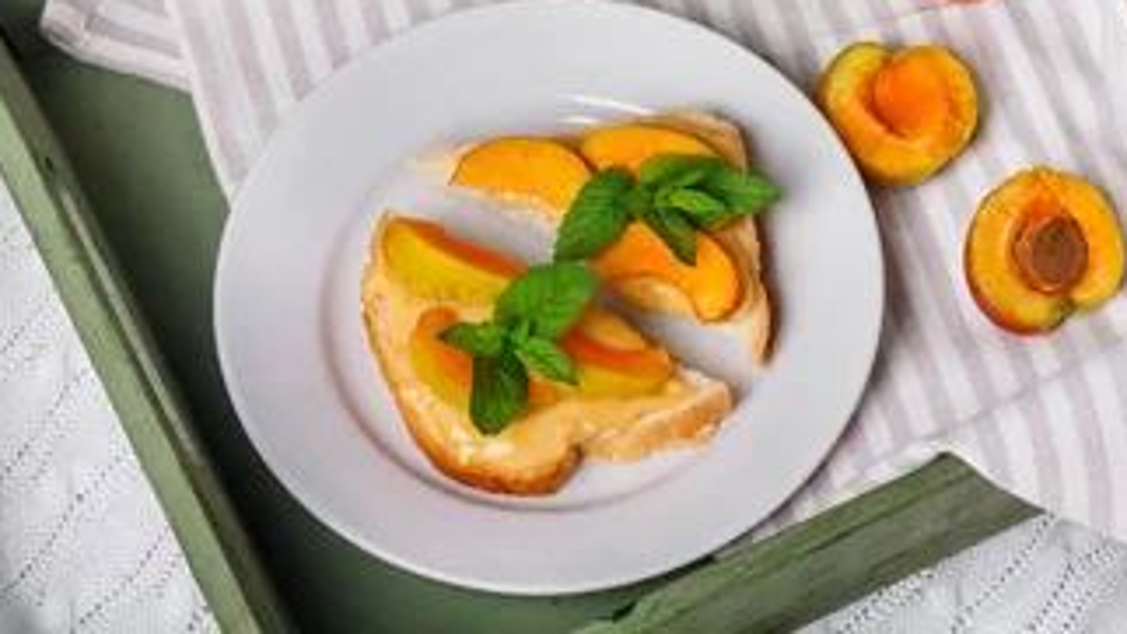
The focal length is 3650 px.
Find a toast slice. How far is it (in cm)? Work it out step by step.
Location: (547, 408)
Edges: (365, 324), (701, 443)
Apparent span = sqrt((701 - 365)^2 + (443 - 324)^2) = 356 px
Real span ≈ 10.2 cm
Depth = focal length * real span / apparent span = 3650 * 10.2 / 356 = 104.6 cm
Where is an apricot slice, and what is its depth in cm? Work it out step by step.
Location: (1041, 250)
Edges: (978, 309), (1100, 194)
Apparent span = sqrt((1100 - 978)^2 + (309 - 194)^2) = 168 px
Real span ≈ 5.0 cm
Depth = focal length * real span / apparent span = 3650 * 5.0 / 168 = 108.6 cm
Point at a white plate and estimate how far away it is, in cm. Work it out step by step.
Location: (537, 96)
Edges: (215, 299), (880, 292)
Apparent span = sqrt((880 - 215)^2 + (299 - 292)^2) = 665 px
Real span ≈ 19.6 cm
Depth = focal length * real span / apparent span = 3650 * 19.6 / 665 = 107.6 cm
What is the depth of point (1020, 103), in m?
1.13
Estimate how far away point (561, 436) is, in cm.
104.1
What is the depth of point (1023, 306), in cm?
107.6
